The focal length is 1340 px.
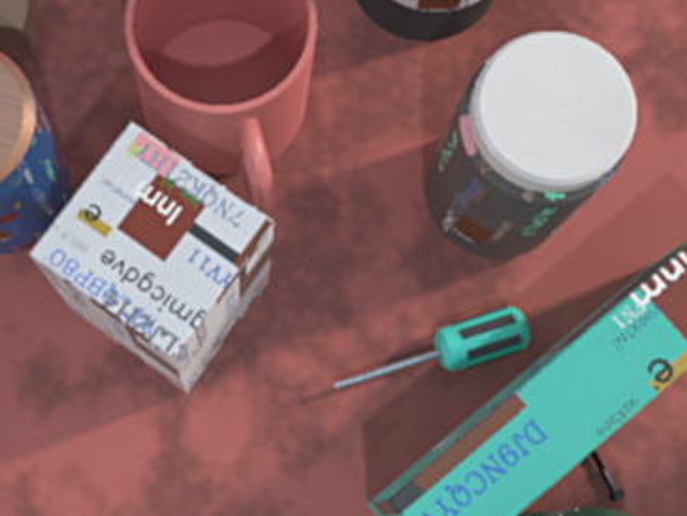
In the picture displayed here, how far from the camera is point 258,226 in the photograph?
0.52m

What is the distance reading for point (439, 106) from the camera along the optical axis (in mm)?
666

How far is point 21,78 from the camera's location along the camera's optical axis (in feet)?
1.74

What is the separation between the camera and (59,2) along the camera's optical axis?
66.3 centimetres

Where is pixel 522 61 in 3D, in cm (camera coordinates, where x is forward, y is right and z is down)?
(52.9, 6.9, -7.7)

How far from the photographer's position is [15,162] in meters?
0.52

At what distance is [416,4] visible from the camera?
0.63 metres

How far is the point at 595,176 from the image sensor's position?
52.4cm

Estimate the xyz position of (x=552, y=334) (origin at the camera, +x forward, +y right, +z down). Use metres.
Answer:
(0.647, 0.098, 0.036)

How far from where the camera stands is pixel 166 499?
2.029 feet

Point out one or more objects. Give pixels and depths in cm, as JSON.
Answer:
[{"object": "screwdriver", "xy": [467, 343], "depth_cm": 62.2}]

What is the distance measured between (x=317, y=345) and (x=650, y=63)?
0.22 m

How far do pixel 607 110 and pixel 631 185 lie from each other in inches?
5.65
